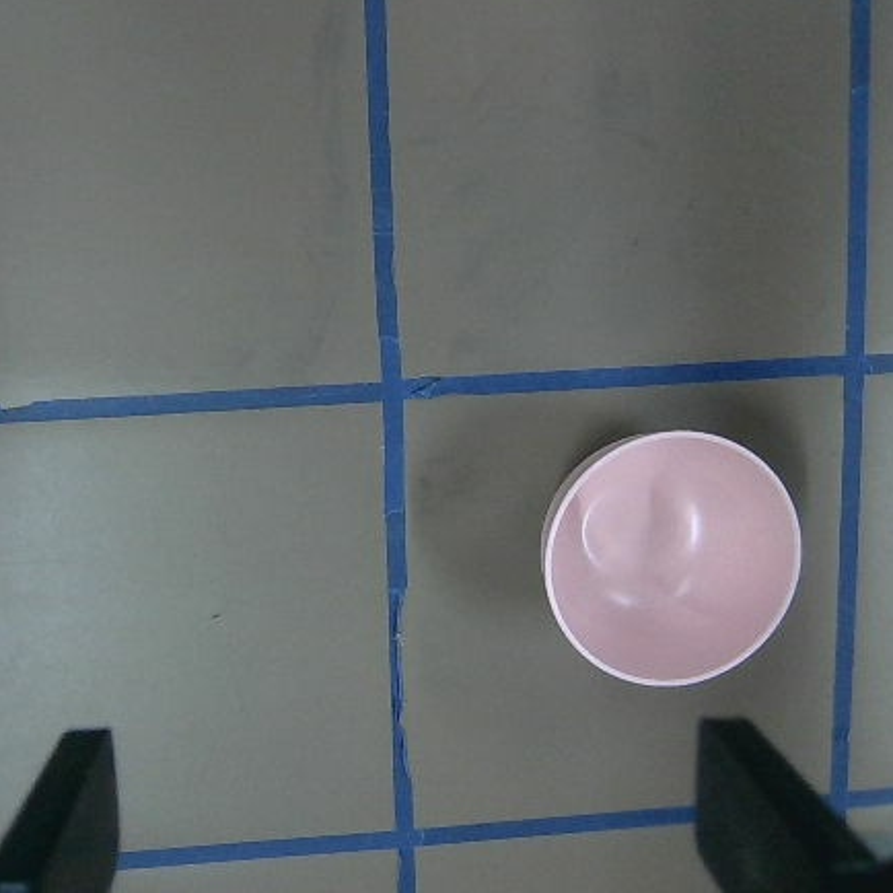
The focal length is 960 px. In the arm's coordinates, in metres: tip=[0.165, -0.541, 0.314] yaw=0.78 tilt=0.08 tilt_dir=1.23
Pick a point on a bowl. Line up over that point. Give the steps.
Bowl: at (669, 544)
Going straight down, the gripper lands at: (316, 476)
Gap right in the image ≈ 0.176 m
Gap up in the image ≈ -0.040 m
Image right, in the arm's axes = (cos(yaw), sin(yaw)) = (cos(0.78), sin(0.78)) = (0.711, 0.703)
Image up, in the arm's axes = (-sin(yaw), cos(yaw)) = (-0.703, 0.711)
Move = gap right * image right + gap up * image up = 0.176 * (0.711, 0.703) + (-0.040) * (-0.703, 0.711) = (0.153, 0.095) m
New position = tip + move = (0.165, -0.541) + (0.153, 0.095) = (0.318, -0.446) m
Length of the move = sqrt(0.153^2 + 0.095^2) = 0.180 m
Lined up before moving (within 0.02 m)? 0.180 >= 0.02, so no
